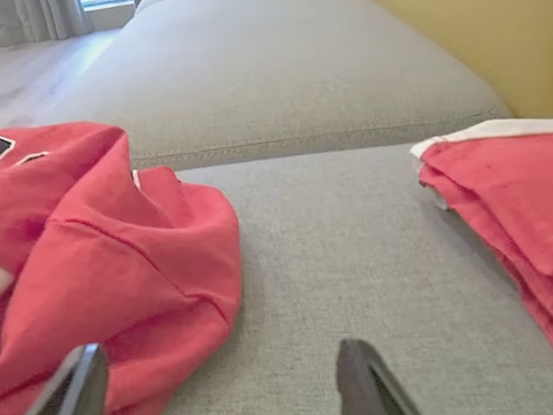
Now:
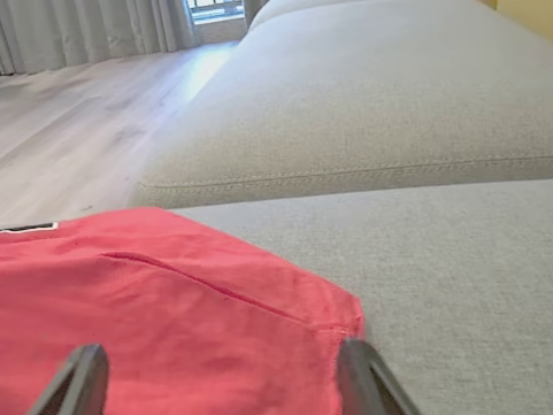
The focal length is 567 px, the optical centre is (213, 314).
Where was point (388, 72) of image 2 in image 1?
[255, 54]
